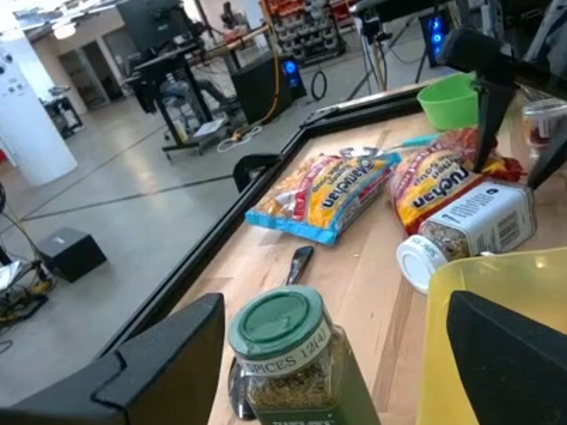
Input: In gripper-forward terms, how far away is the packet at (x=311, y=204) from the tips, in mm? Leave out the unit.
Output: 349
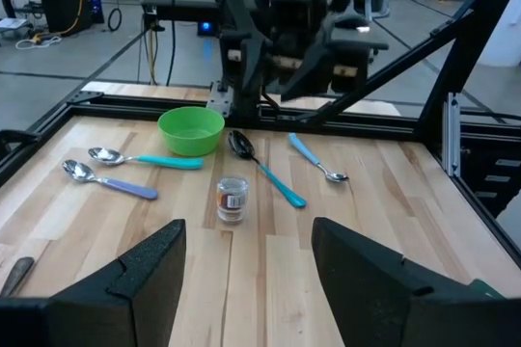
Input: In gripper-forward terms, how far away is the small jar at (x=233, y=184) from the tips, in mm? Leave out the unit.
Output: 285
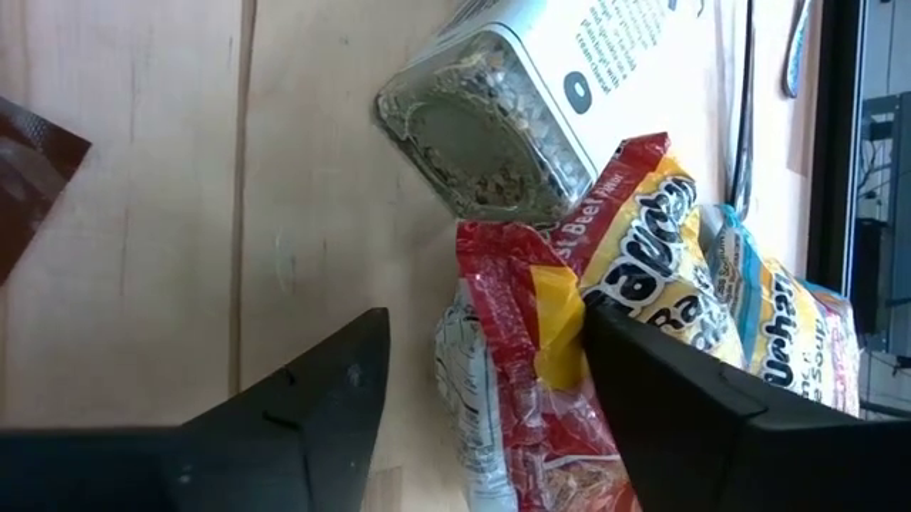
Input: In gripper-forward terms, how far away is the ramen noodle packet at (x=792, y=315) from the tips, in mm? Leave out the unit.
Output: 73
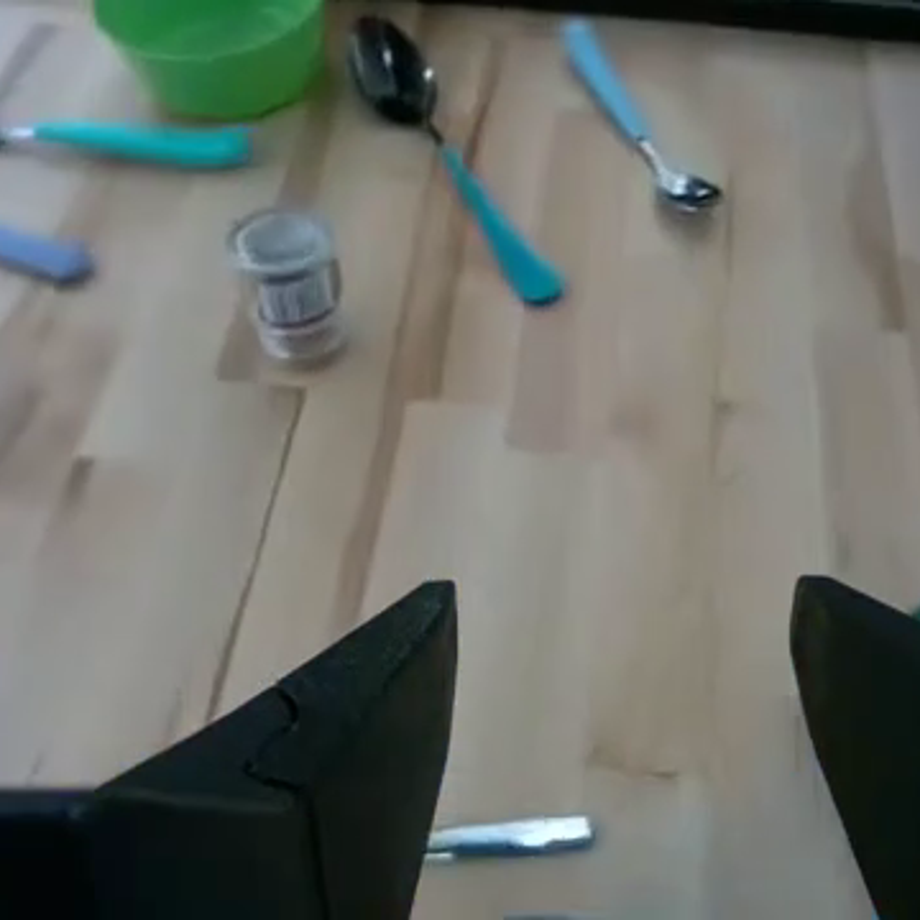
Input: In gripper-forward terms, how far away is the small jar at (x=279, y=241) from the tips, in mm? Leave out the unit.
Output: 237
